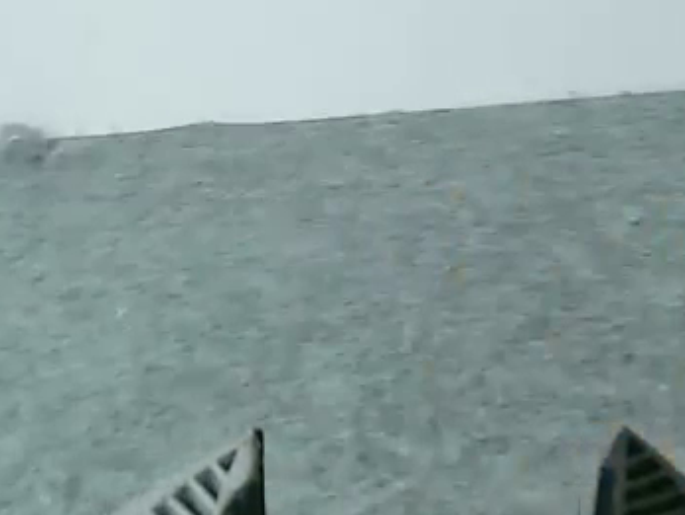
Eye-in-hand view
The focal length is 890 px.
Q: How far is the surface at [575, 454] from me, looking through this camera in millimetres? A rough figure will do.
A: 270 mm.
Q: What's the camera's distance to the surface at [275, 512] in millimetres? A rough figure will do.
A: 268 mm.
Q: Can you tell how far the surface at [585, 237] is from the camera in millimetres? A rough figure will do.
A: 341 mm.
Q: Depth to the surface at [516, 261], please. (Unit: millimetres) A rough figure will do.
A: 336 mm.
